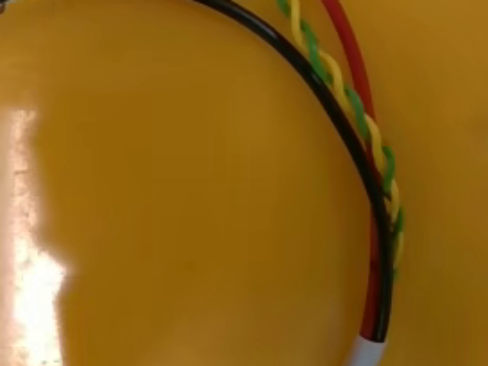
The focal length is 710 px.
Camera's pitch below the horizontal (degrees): 65
